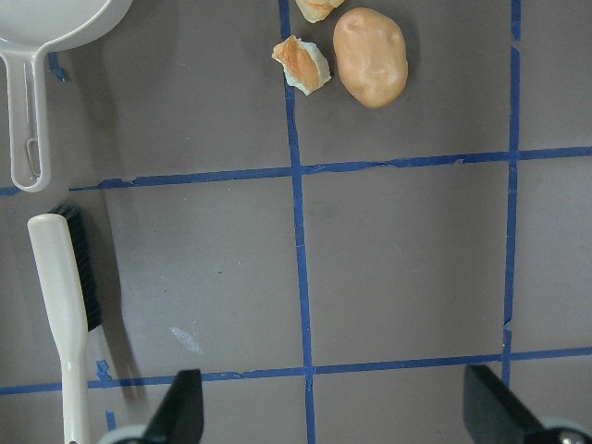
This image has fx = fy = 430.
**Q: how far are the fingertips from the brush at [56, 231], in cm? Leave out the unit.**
36.6

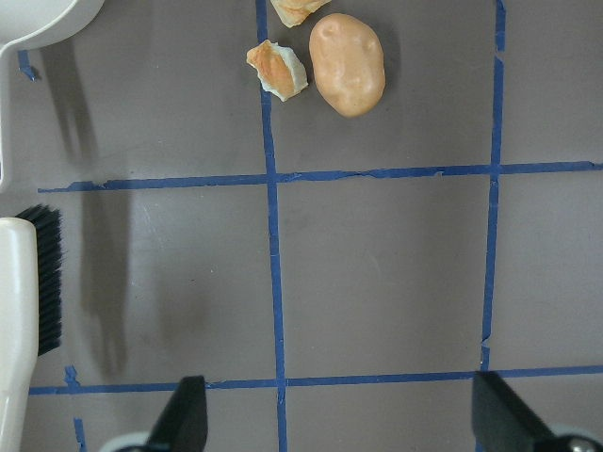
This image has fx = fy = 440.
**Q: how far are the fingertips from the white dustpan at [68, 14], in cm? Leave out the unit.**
39.6

